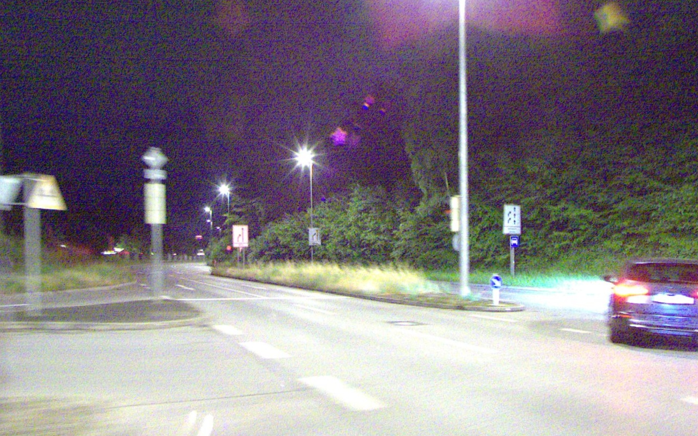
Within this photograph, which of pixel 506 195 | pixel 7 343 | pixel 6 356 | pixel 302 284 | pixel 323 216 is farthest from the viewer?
pixel 323 216

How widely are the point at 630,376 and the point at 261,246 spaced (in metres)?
54.7

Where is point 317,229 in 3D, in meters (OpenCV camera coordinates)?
(-3.09, 1.04, 50.22)

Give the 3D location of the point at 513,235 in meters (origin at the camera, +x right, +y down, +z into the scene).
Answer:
(9.24, 1.02, 31.57)

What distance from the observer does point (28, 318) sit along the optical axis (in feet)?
33.4

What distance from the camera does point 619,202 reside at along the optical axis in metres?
27.7

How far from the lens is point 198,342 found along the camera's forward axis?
866 cm

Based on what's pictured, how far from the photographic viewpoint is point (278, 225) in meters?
58.1

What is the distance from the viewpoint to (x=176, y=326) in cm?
1055

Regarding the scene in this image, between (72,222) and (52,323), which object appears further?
(72,222)

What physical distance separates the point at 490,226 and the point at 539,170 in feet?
17.6

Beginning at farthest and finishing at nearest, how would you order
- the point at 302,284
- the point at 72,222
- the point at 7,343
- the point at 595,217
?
the point at 72,222 > the point at 595,217 > the point at 302,284 > the point at 7,343

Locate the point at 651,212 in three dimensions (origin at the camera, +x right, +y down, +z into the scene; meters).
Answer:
(14.14, -0.19, 27.01)

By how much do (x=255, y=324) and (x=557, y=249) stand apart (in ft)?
80.3

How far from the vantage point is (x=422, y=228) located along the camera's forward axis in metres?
40.5

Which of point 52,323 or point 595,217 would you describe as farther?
point 595,217

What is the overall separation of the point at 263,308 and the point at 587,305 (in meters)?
10.0

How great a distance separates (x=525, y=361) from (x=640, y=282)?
3012mm

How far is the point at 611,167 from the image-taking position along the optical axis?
1178 inches

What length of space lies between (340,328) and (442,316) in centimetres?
350

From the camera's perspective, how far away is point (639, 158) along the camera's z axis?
28.4 m

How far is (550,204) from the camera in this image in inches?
1213

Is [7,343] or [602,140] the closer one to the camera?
[7,343]
